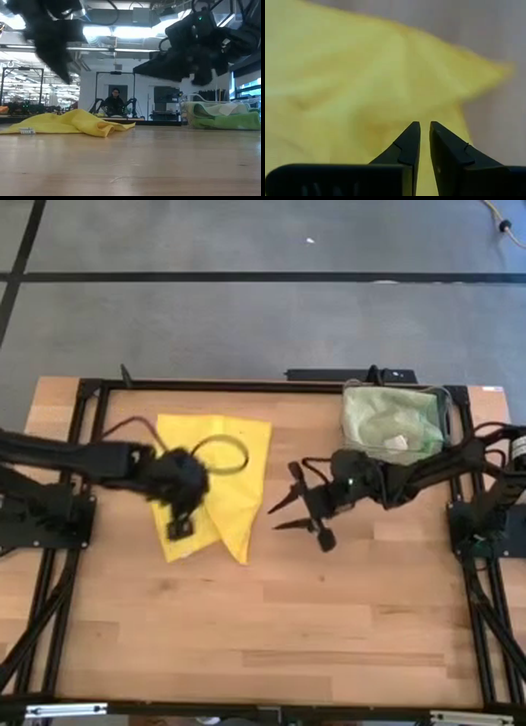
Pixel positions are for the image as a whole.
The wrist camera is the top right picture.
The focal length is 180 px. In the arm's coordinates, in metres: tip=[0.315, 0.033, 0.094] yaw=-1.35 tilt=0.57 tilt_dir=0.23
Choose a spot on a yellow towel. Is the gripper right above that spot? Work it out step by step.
Yellow towel: at (343, 81)
Spot straight below the gripper: (419, 134)
Offset right in the image ≈ -0.092 m
Offset up in the image ≈ 0.064 m
Image right, in the arm's axes = (cos(yaw), sin(yaw)) = (cos(-1.35), sin(-1.35)) = (0.219, -0.976)
Image up, in the arm's axes = (-sin(yaw), cos(yaw)) = (0.976, 0.219)
Move = offset right × image right + offset up × image up = -0.092 × (0.219, -0.976) + 0.064 × (0.976, 0.219) = (0.042, 0.104) m
New position = tip + move = (0.315, 0.033) + (0.042, 0.104) = (0.357, 0.137) m
Length of the move = √(0.042² + 0.104²) = 0.112 m
Lined up (within 0.02 m)? 0.112 ≥ 0.02, so no
